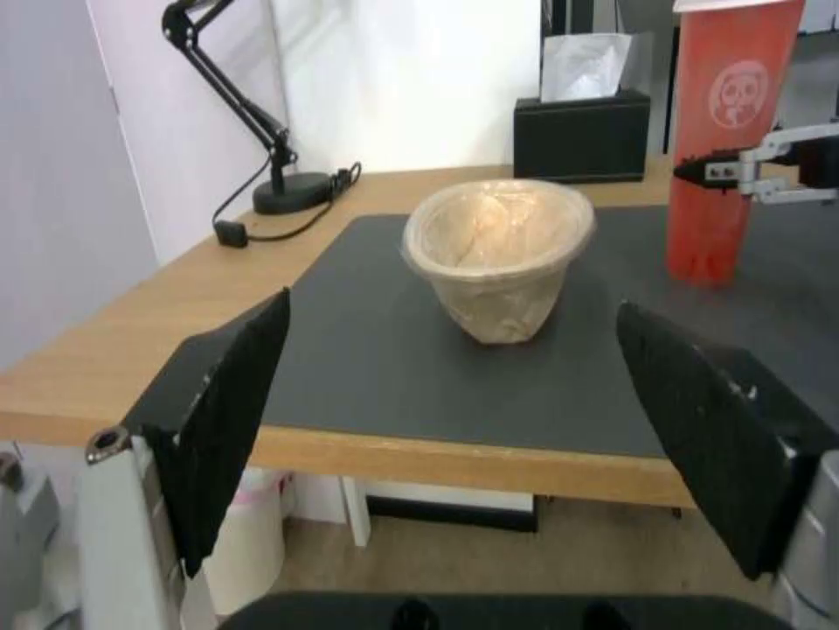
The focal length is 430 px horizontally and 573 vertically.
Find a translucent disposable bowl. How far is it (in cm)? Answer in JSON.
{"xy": [494, 243], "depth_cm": 41.3}
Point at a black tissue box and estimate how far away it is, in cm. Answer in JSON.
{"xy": [575, 141], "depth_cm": 65.5}
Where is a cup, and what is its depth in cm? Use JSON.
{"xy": [735, 49], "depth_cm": 31.8}
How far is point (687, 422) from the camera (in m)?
0.098
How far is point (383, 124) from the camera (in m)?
0.864
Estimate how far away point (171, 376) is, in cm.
8.9
